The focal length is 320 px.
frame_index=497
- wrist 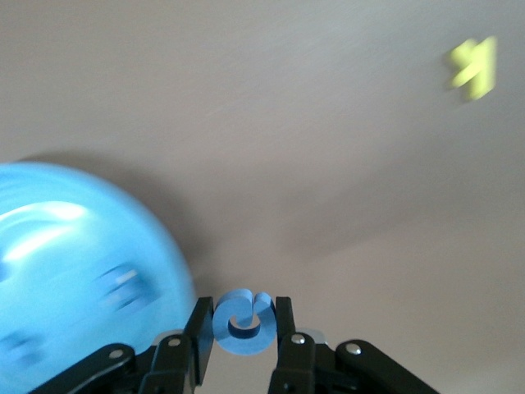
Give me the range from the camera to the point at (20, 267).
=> About 8.8 in.
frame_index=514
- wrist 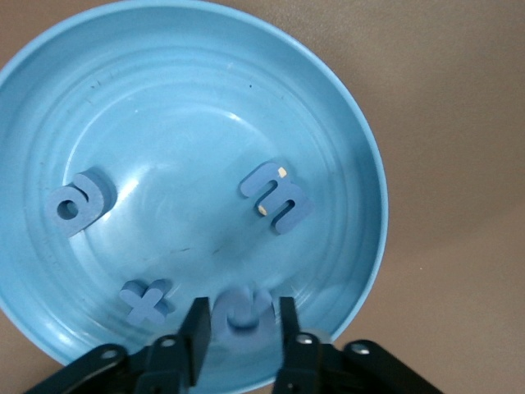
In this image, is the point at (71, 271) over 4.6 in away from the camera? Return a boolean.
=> true
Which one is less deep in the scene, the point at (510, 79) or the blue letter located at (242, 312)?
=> It's the blue letter located at (242, 312).
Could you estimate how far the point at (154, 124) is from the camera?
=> The point at (154, 124) sits about 6.3 in away.
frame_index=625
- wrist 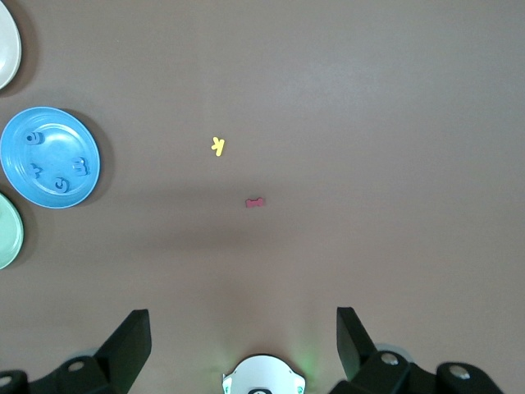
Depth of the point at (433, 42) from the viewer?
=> Maybe 22.1 in.
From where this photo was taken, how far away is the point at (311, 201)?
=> Maybe 25.1 in.
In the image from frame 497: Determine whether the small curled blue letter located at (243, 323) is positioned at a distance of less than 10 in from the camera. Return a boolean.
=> true
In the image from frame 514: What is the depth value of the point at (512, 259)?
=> It's roughly 7.6 in from the lens.
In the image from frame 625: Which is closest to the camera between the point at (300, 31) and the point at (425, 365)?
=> That would be the point at (300, 31).
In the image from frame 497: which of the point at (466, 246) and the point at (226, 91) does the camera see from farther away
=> That's the point at (466, 246).
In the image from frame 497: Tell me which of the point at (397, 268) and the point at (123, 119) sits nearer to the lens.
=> The point at (123, 119) is nearer the lens.
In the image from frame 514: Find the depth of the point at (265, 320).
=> Roughly 5.6 in from the viewpoint.
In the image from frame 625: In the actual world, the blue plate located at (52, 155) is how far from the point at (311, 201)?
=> It comes to 20.8 in.
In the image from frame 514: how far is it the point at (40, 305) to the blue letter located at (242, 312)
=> Straight line: 4.4 in.
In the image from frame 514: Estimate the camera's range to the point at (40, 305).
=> 6.5 in or so.
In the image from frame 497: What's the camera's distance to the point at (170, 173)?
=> It's 8.6 in away.
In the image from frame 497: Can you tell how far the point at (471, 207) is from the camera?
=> Approximately 9.2 in.
